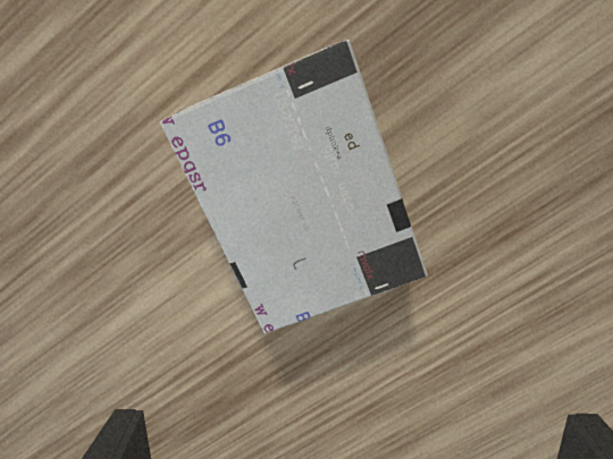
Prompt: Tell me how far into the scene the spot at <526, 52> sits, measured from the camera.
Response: 191 mm.

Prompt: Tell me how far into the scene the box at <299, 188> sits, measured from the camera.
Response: 163 mm.

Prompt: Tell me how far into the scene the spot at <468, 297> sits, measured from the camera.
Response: 224 mm.

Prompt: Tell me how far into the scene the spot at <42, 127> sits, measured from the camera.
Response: 196 mm.

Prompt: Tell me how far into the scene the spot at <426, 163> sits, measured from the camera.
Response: 204 mm.

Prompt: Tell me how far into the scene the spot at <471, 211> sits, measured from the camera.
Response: 211 mm.

